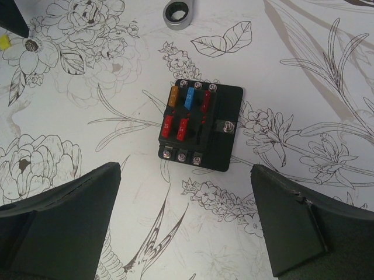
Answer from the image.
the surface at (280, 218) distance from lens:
0.107 metres
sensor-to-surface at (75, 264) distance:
0.089 metres
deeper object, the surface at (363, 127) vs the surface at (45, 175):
the surface at (45, 175)
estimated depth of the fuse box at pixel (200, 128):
0.210 metres
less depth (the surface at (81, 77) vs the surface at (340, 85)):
the surface at (340, 85)
